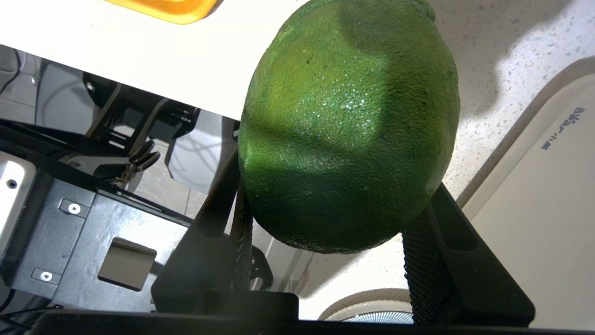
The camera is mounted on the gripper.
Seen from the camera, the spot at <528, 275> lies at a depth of 202 millimetres.
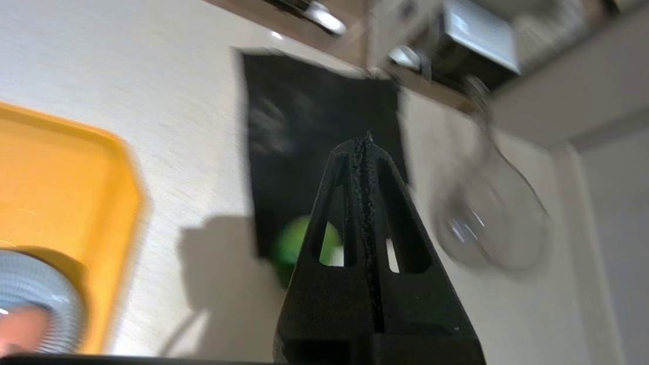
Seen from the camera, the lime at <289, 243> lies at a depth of 371 millimetres.
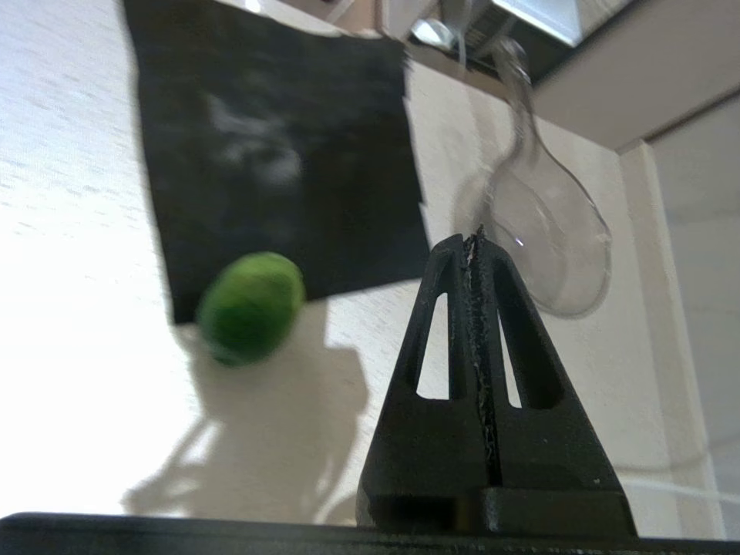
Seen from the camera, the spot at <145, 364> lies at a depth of 338 millimetres.
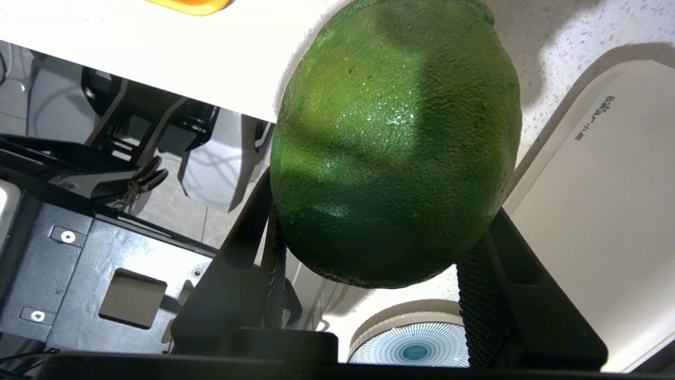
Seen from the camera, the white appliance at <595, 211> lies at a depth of 212 millimetres.
